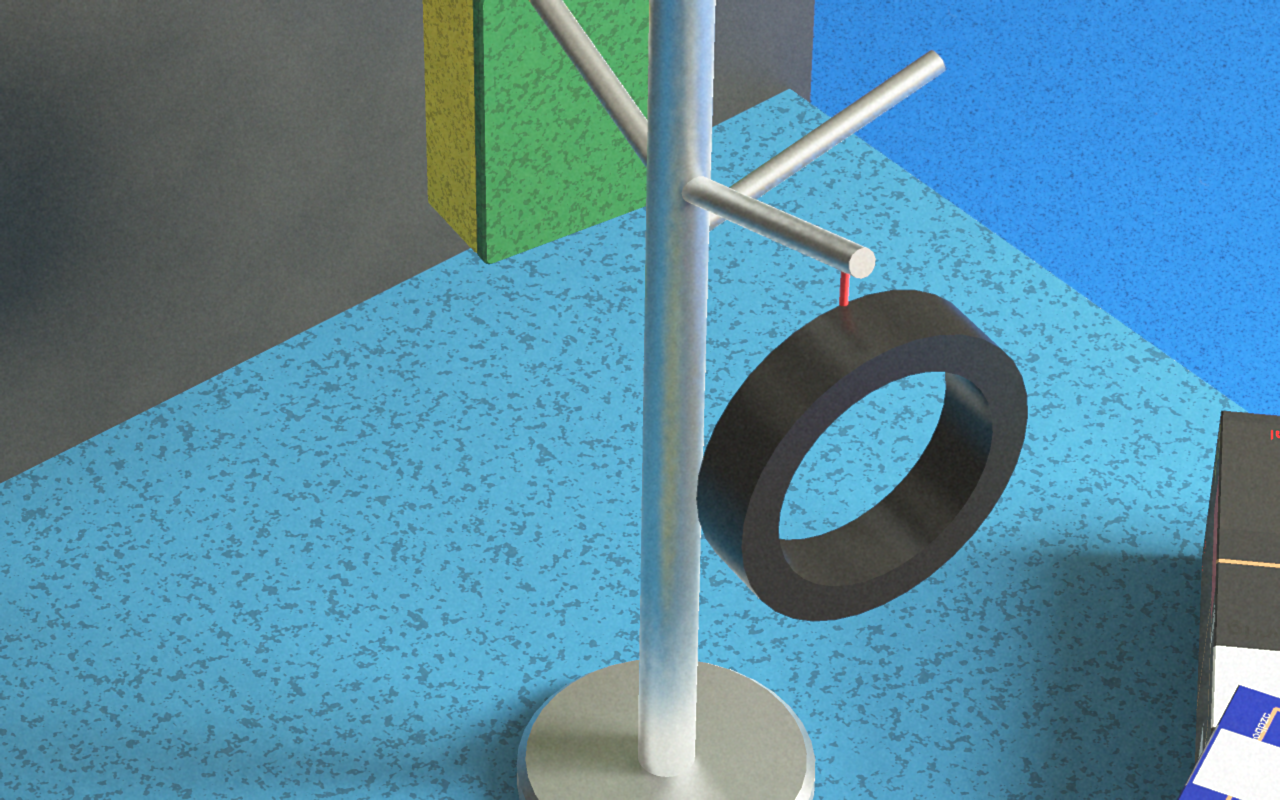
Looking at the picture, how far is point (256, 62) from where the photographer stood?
157.1 cm

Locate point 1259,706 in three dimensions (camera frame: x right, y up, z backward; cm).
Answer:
(18.6, -9.2, -130.4)

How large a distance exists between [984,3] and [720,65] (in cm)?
119.3

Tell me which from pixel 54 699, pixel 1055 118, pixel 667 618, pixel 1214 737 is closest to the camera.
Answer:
pixel 1214 737

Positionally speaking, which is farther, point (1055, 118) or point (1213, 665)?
point (1055, 118)

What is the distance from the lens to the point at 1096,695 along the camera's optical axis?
152.0 cm

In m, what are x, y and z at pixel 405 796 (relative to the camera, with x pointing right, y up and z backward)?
(-0.080, -0.135, -1.480)

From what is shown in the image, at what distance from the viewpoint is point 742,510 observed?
1243 mm

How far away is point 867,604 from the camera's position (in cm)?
129.9

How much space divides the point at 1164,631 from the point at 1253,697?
238mm

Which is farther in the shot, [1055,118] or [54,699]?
[1055,118]

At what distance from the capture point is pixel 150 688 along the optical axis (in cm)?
151.8

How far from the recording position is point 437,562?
156.8cm

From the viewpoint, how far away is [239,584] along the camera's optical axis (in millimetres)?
1558

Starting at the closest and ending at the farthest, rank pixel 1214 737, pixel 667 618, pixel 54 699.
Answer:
pixel 1214 737 → pixel 667 618 → pixel 54 699

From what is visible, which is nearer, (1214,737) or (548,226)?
(1214,737)

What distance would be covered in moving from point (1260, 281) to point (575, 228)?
4.255ft

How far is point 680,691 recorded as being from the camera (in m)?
1.443

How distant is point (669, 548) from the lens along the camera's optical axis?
140.0 centimetres

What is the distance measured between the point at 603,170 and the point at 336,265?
0.228 m

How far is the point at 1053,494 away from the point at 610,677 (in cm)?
19.8

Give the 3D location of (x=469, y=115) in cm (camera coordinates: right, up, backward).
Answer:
(-5.6, 9.3, -142.0)

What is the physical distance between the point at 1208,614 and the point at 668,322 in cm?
25.9
